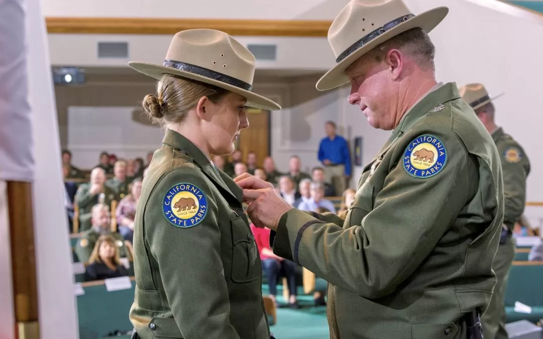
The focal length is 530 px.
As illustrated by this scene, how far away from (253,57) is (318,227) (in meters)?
0.48

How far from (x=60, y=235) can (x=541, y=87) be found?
6.81 meters

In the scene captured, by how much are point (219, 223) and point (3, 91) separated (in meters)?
0.71

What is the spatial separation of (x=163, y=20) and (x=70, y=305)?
7310mm

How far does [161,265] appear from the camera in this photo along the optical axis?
1.12 metres

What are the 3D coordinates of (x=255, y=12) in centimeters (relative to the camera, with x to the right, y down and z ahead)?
(-26, -248, 846)

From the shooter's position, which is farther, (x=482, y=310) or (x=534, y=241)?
(x=534, y=241)

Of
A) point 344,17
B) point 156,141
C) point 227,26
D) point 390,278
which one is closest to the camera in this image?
point 390,278

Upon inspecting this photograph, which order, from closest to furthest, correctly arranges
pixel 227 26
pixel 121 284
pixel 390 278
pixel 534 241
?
pixel 390 278, pixel 121 284, pixel 534 241, pixel 227 26

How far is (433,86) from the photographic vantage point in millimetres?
1376

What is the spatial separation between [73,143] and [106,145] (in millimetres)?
742

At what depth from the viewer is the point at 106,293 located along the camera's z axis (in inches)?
141

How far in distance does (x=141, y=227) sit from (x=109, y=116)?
11.6m

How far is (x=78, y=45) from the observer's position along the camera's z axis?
8.79 m

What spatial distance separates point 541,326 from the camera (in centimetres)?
362

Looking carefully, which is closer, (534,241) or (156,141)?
(534,241)

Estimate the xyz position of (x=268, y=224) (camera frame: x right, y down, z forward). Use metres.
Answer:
(-0.01, 0.14, 1.38)

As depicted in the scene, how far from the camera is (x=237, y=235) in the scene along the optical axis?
125cm

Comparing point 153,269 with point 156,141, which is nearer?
point 153,269

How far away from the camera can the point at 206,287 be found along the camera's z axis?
3.66 feet

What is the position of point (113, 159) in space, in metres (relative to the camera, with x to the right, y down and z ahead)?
(-3.15, -0.19, 10.68)

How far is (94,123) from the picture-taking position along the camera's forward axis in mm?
12141

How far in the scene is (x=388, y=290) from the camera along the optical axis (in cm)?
123
